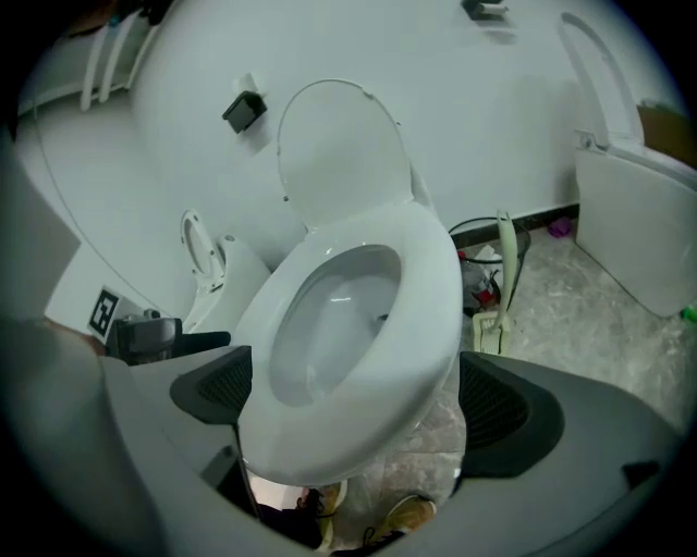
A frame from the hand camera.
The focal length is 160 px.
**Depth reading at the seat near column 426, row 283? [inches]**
6.1in or so.

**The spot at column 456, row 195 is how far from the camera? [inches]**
It's 24.2in away.

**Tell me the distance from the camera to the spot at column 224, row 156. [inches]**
That's 26.7in.

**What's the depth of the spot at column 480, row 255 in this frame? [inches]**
It's roughly 19.0in from the lens.

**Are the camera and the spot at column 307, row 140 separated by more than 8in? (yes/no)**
yes

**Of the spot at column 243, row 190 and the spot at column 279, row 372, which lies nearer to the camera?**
The spot at column 279, row 372 is the nearer one.

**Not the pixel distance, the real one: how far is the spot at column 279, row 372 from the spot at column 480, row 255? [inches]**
Estimated: 25.7in.

